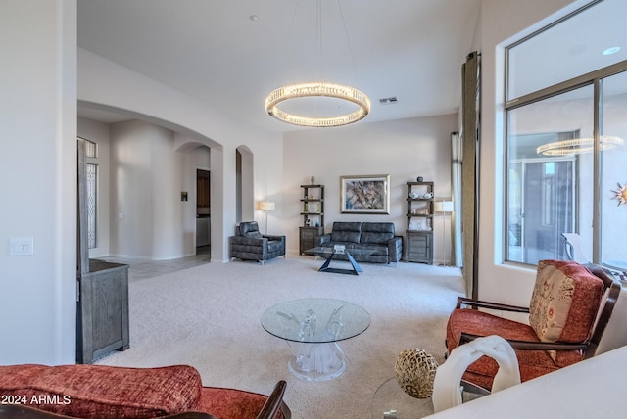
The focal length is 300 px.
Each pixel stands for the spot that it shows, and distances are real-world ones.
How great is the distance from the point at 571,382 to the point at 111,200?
9207 mm

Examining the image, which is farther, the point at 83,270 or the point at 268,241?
the point at 268,241

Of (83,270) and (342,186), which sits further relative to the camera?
(342,186)

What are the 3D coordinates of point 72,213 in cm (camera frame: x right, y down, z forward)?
(-175, 3, 214)

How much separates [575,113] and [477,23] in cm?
150

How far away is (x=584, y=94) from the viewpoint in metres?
2.49

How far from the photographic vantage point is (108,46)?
405 cm

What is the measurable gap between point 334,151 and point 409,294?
15.2ft

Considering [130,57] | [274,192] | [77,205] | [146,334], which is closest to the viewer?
[77,205]

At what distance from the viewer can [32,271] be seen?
6.39 feet

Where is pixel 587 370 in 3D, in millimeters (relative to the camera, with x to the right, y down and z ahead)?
(967, 569, 1046)

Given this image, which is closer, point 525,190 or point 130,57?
point 525,190

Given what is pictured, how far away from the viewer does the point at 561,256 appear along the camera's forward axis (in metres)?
3.20

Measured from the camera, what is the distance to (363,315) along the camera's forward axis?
101 inches

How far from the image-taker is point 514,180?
3102 mm

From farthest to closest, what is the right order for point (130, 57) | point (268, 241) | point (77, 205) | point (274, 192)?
point (274, 192), point (268, 241), point (130, 57), point (77, 205)

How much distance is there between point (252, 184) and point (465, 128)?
555cm

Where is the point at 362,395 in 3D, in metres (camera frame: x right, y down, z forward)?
(0.35, 1.30, 2.08)

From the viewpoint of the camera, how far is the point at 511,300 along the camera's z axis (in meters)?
2.69

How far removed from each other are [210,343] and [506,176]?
3361mm

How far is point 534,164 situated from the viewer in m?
3.62

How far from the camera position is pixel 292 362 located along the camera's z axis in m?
2.49

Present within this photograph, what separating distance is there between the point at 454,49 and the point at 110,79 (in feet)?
16.5
